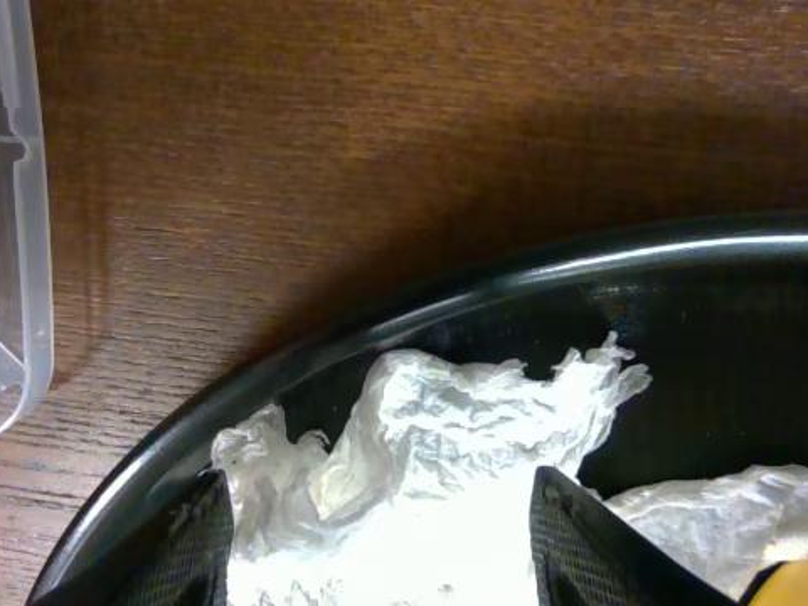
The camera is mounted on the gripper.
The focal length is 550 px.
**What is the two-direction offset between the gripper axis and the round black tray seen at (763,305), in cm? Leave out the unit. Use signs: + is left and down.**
[-7.7, -2.4]

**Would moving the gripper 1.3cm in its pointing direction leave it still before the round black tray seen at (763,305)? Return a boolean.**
True

